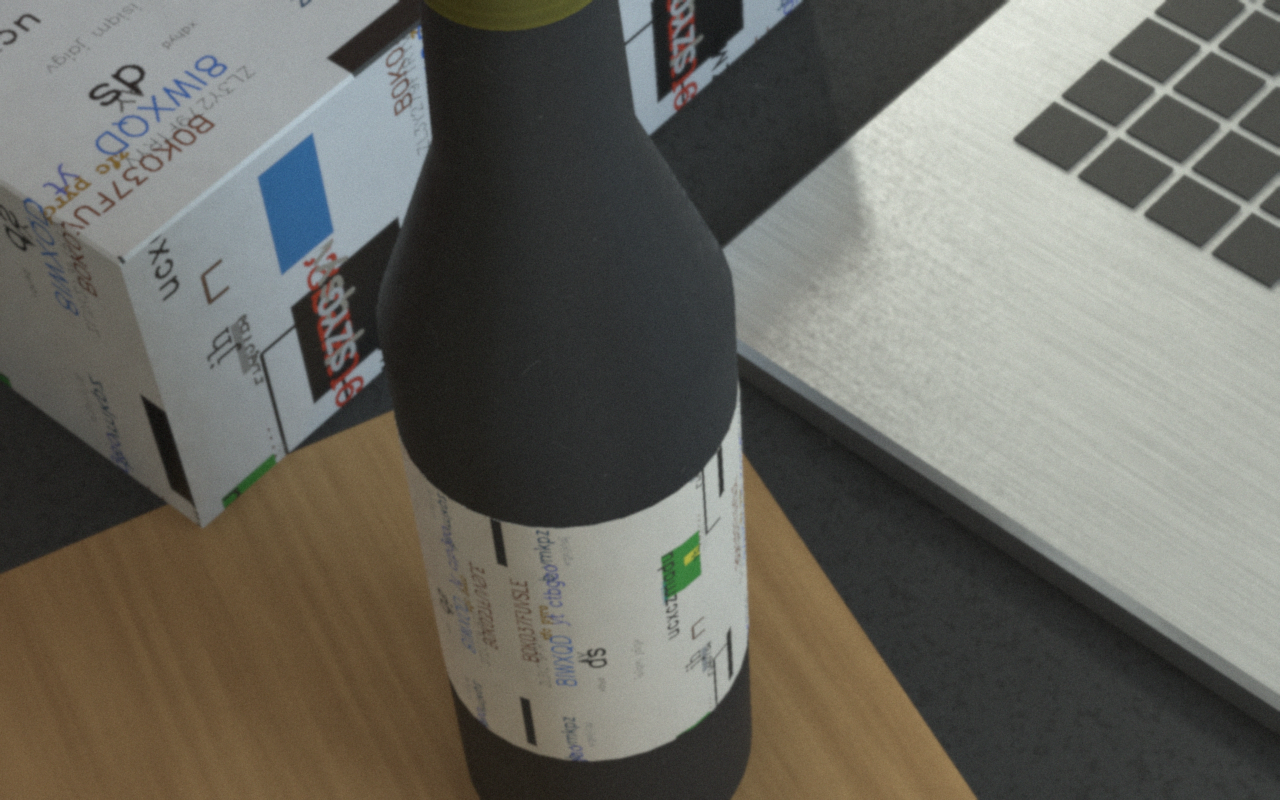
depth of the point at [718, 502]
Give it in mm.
456 mm

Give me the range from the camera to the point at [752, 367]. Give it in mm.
595 mm

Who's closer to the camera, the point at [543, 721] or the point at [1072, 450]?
the point at [543, 721]

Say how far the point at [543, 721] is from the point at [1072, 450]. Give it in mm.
148 mm

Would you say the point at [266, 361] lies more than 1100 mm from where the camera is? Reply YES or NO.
NO

